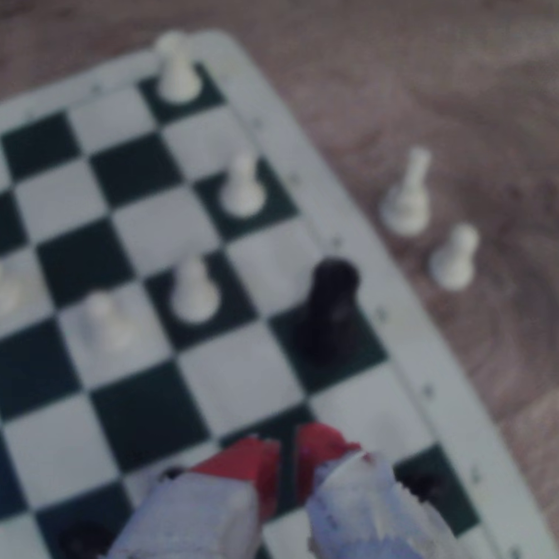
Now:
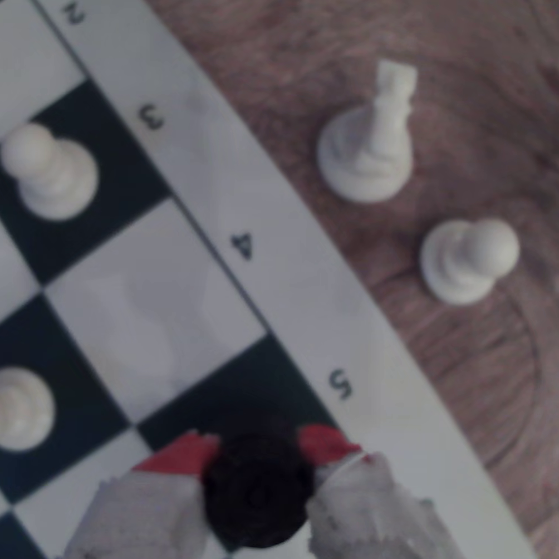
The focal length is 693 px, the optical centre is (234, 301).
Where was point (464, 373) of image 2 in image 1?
[452, 324]
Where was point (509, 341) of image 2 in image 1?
[478, 311]
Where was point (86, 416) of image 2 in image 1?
[234, 310]
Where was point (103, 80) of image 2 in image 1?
[271, 158]
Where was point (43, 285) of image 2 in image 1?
[225, 242]
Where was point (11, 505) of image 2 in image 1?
[175, 353]
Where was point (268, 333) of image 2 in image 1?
hidden
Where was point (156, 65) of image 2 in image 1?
[300, 156]
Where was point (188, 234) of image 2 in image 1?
[308, 233]
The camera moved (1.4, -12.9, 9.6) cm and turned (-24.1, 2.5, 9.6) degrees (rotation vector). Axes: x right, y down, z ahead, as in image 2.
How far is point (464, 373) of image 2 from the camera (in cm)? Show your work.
Match in image 1: (452, 324)
Lens distortion: too large to triangulate
Depth ≈ 14.9 cm
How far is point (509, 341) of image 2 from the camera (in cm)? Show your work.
Match in image 1: (478, 311)
Lens distortion: too large to triangulate
Depth ≈ 14.9 cm
